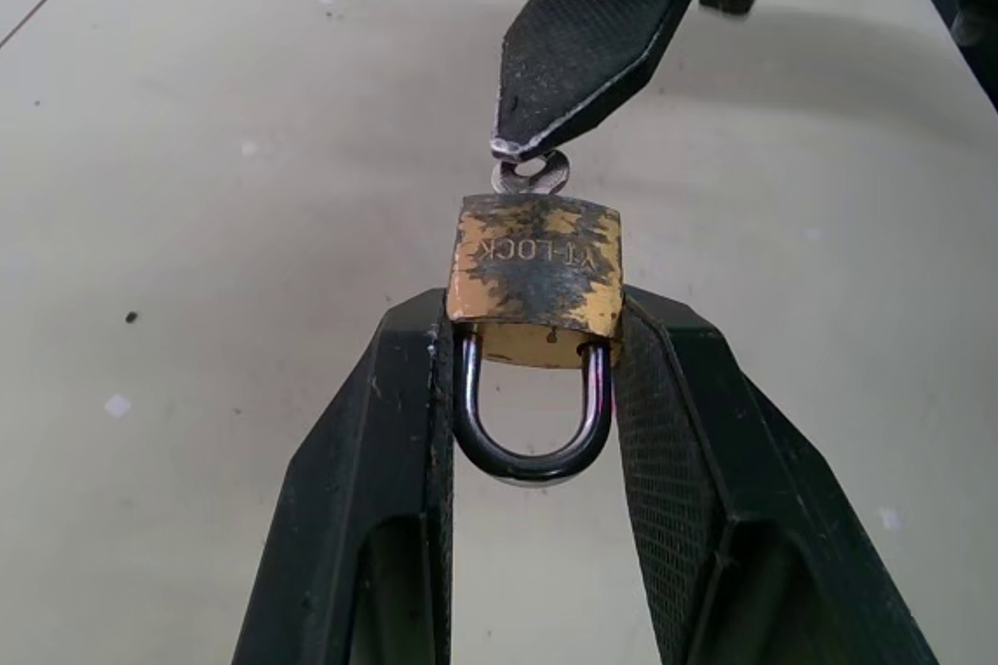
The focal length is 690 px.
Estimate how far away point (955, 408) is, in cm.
18.7
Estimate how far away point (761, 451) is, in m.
0.065
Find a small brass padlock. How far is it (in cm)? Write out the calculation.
Position in the image: (537, 279)
Opposite edges: (533, 192), (533, 481)
Size in the image = 481 - 192 = 289 px
Real size ≈ 3.8 cm
Distance from the camera = focal length · real size / size in the image = 690 · 3.8 / 289 = 9.1 cm
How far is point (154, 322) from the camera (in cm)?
17.6
